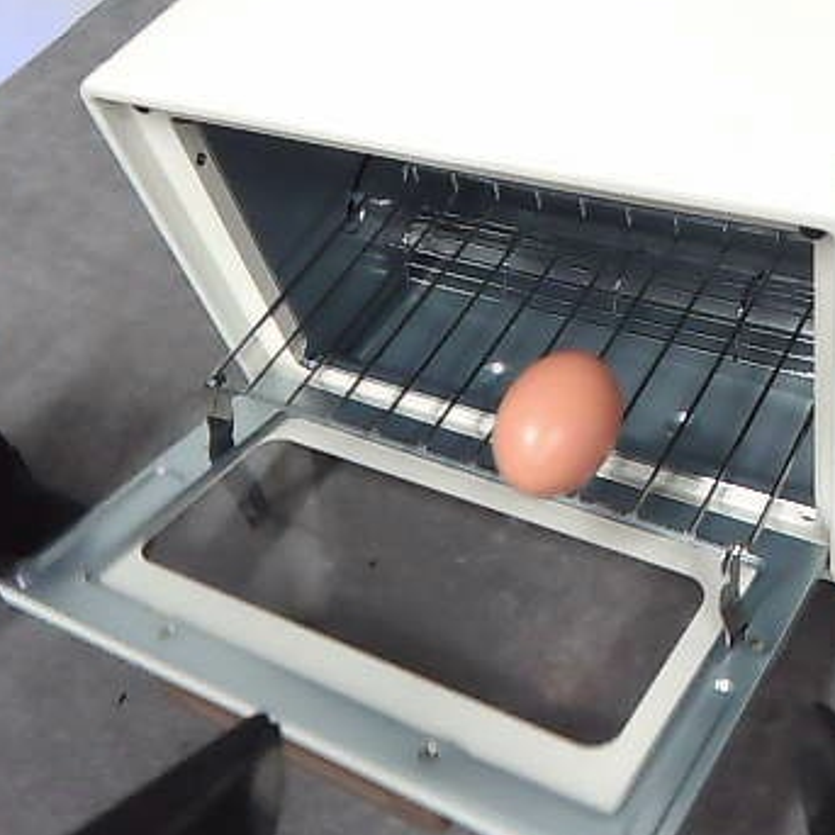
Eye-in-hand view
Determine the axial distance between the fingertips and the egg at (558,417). 25.2 cm
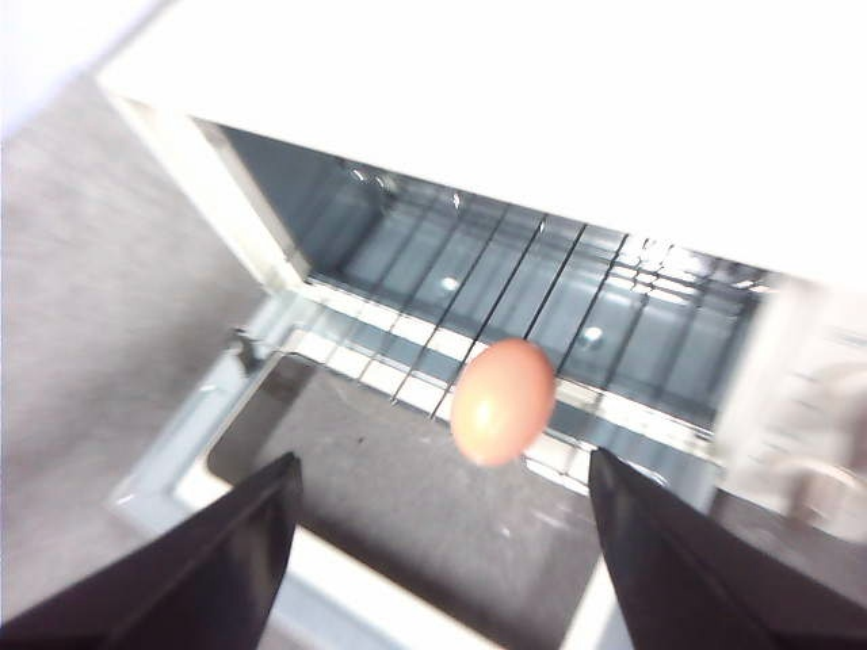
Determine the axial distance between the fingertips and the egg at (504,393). 14.2 cm
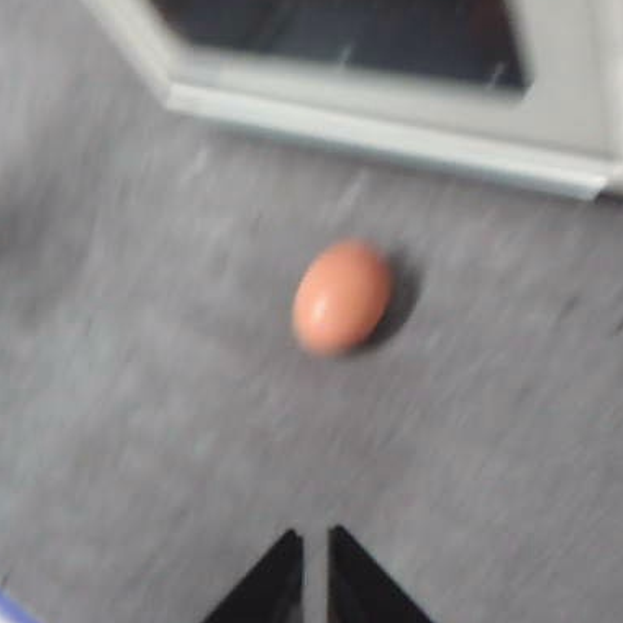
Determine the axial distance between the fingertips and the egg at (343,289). 23.6 cm
